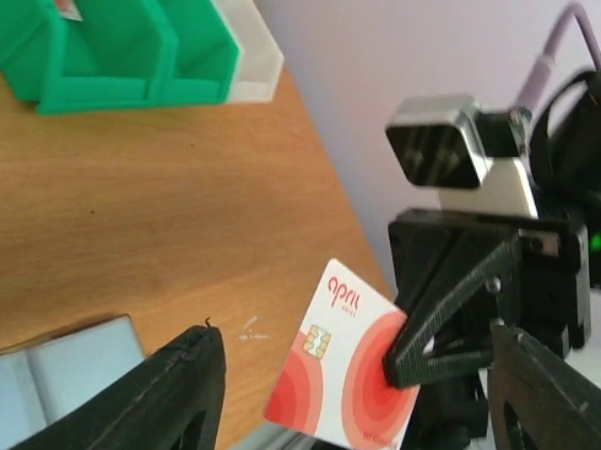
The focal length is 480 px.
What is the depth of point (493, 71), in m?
0.780
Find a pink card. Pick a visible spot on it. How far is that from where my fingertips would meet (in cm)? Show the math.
Where the fingertips would meet: at (356, 352), depth ≈ 9.5 cm
Pink card: at (334, 395), depth ≈ 16.4 cm
Ahead = object depth − fingertip depth = 16.4 − 9.5 = 6.9 cm
Right of the fingertips ≈ -0.7 cm
Down from the fingertips ≈ 3.9 cm
Distance = √(ahead² + right² + down²) = √(6.9² + (-0.7)² + 3.9²) = 8.0 cm
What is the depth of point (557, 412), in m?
0.068
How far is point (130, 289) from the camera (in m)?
0.370
